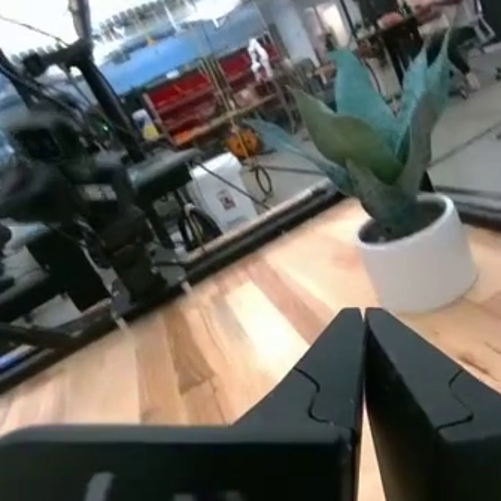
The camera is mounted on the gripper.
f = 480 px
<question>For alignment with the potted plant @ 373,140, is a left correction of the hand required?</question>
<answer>No</answer>
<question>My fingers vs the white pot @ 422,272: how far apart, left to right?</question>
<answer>Right by 8.0 centimeters</answer>
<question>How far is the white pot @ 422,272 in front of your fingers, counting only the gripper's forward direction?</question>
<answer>Roughly 29.1 centimeters</answer>
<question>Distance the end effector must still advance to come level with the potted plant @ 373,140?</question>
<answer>Roughly 29.2 centimeters</answer>
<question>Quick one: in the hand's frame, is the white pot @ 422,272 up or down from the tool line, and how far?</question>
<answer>Down by 11.2 centimeters</answer>
